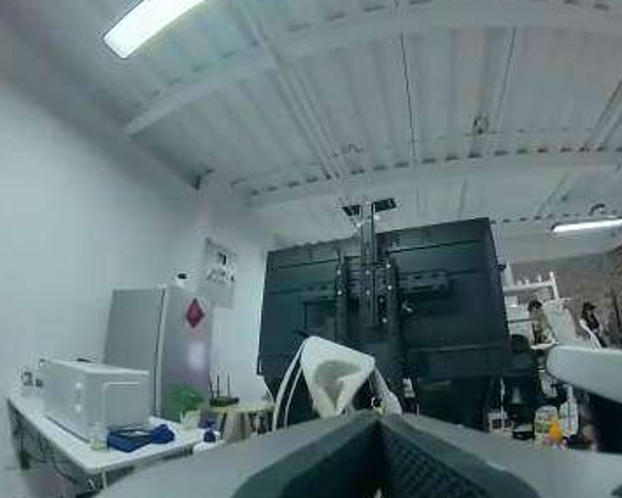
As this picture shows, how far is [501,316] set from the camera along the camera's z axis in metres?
0.86

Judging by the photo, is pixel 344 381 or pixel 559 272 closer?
pixel 344 381

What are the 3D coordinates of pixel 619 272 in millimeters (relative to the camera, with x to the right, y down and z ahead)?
(5113, 260, 2554)

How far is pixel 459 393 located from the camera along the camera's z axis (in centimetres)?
130.5

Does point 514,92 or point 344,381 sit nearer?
point 344,381

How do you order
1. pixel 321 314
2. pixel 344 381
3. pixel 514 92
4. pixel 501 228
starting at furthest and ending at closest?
pixel 501 228 → pixel 514 92 → pixel 321 314 → pixel 344 381

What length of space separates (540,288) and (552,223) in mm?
1085

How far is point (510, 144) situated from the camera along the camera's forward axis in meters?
2.13

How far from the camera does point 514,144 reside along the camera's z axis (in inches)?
83.11

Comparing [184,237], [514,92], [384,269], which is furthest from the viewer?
[184,237]

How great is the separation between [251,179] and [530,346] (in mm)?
3436

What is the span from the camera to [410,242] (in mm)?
1188

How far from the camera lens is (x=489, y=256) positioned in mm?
985

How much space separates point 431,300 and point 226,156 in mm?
2479

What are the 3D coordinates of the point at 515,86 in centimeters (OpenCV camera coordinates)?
(154.5, -138.2, 155.7)

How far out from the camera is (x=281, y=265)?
1.53 m

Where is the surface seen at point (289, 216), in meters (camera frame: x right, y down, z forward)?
(-0.301, -0.459, 3.816)

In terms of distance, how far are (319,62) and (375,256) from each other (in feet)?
5.02

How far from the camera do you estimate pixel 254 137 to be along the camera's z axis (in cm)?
247.9

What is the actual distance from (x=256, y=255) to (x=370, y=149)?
1850mm

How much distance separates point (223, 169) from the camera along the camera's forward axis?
289.8 centimetres

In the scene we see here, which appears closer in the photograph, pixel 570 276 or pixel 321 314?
pixel 321 314

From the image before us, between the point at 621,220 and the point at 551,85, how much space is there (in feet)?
8.74
